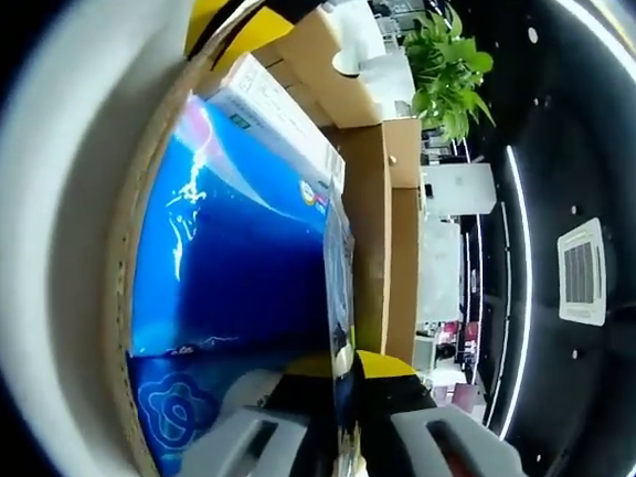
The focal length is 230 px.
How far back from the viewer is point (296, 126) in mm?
114

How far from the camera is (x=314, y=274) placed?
133 millimetres

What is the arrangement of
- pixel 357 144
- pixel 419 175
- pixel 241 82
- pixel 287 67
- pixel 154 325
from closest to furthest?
pixel 154 325 < pixel 241 82 < pixel 287 67 < pixel 357 144 < pixel 419 175

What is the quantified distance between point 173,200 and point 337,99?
0.495 ft

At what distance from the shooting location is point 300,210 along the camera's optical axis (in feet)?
0.412

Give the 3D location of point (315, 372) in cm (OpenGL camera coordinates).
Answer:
(-0.2, -5.3, -8.2)

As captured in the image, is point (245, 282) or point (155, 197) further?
point (245, 282)

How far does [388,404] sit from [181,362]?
7.3 centimetres

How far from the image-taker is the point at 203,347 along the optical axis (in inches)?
2.89

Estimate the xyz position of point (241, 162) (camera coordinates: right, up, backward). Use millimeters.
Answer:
(-33, 32, -92)

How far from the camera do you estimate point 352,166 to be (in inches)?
7.39

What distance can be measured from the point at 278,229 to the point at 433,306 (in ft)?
3.246

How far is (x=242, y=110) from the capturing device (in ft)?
0.281

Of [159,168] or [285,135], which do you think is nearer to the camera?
[159,168]

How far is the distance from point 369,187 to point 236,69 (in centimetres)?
13.3

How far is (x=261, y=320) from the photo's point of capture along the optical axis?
0.099 meters

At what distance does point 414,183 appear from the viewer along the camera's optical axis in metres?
0.299

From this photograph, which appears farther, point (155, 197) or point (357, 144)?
point (357, 144)

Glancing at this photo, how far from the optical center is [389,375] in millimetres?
79

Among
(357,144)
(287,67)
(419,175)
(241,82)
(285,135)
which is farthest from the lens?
(419,175)

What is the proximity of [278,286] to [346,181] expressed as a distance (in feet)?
0.368

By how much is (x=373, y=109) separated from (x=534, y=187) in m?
4.352

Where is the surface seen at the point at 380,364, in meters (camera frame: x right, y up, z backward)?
(0.027, -0.056, -0.089)
